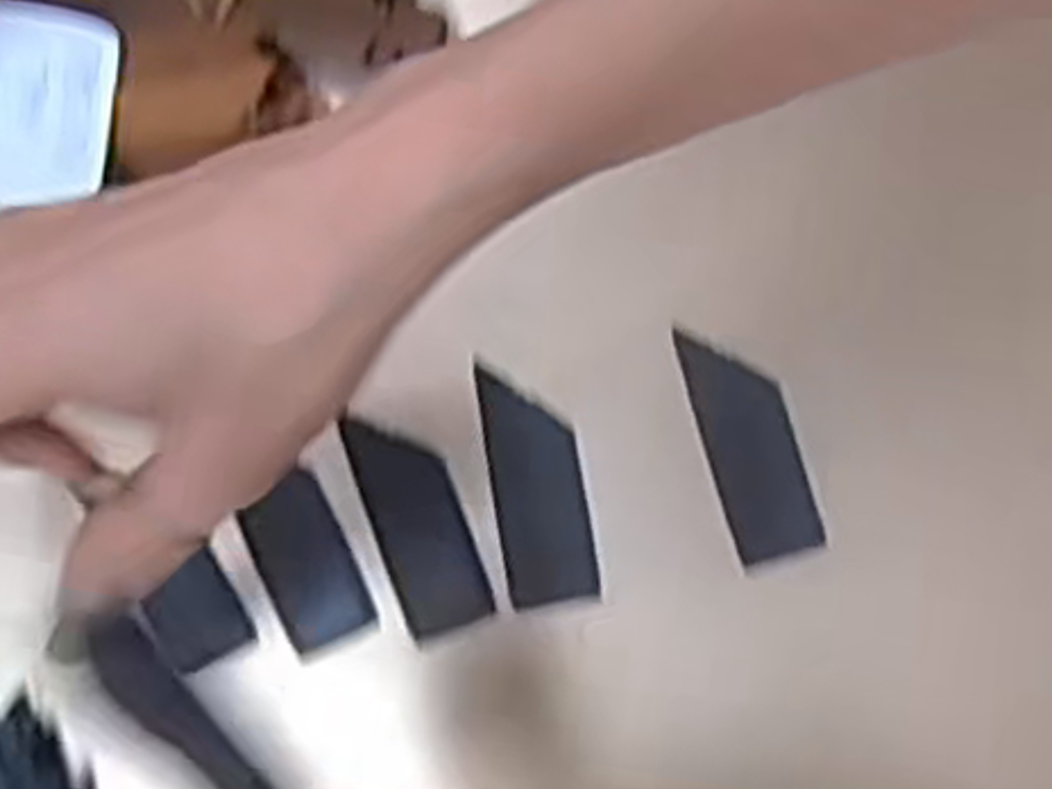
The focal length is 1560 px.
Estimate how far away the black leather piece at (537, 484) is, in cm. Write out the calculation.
Edge pixels: (478, 361), (519, 610)
Actual span ≈ 6.6 cm
Span in the image = √((519 − 478)² + (610 − 361)²) = 252 px
Depth = focal length × actual span / span in the image = 1560 × 6.6 / 252 = 40.9 cm
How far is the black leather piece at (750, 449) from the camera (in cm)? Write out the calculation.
Edge pixels: (682, 329), (755, 567)
Actual span ≈ 6.5 cm
Span in the image = √((755 − 682)² + (567 − 329)²) = 249 px
Depth = focal length × actual span / span in the image = 1560 × 6.5 / 249 = 40.7 cm
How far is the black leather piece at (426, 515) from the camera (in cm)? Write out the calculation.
Edge pixels: (356, 417), (438, 637)
Actual span ≈ 6.1 cm
Span in the image = √((438 − 356)² + (637 − 417)²) = 235 px
Depth = focal length × actual span / span in the image = 1560 × 6.1 / 235 = 40.5 cm
